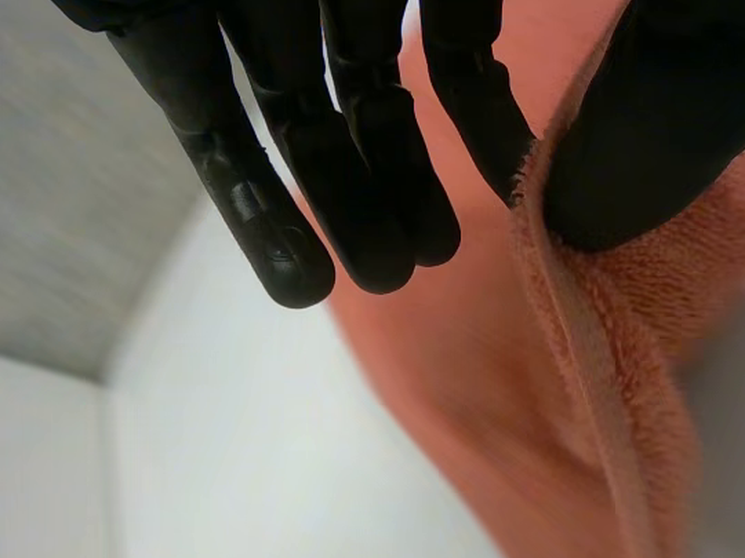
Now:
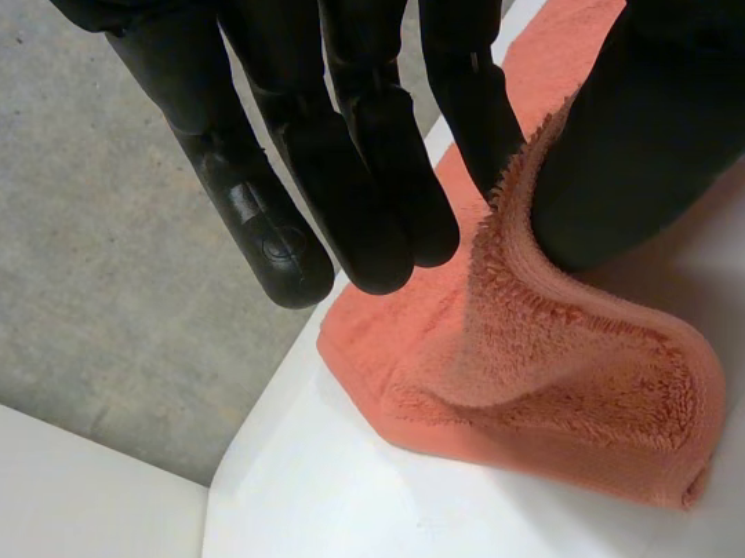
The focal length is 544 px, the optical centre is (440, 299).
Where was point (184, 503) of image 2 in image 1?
[79, 400]
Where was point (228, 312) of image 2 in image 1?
[106, 210]
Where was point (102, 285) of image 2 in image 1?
out of view
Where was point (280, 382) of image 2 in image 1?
[171, 281]
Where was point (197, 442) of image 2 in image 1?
[85, 342]
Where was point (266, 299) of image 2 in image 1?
[148, 197]
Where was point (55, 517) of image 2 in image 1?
out of view
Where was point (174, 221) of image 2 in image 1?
[33, 109]
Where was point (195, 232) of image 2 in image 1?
[60, 123]
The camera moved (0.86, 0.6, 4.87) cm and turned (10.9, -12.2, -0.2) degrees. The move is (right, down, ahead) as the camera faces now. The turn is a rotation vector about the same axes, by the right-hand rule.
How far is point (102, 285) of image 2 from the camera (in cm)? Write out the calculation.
In image 1: out of view, so can't triangulate
Depth by eye ~ 56.4 cm
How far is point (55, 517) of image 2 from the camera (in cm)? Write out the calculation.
In image 1: out of view, so can't triangulate
Depth by eye ~ 43.7 cm
